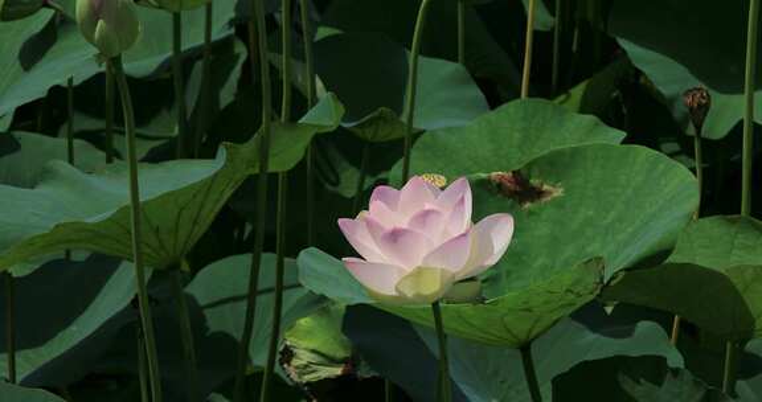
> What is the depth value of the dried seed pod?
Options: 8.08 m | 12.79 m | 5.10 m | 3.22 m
3.22 m
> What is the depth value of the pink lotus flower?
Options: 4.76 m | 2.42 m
2.42 m
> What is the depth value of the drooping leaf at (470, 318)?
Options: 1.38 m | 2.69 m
2.69 m
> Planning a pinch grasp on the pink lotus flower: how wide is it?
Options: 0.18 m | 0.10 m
0.18 m
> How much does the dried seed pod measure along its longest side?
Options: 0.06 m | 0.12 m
0.06 m
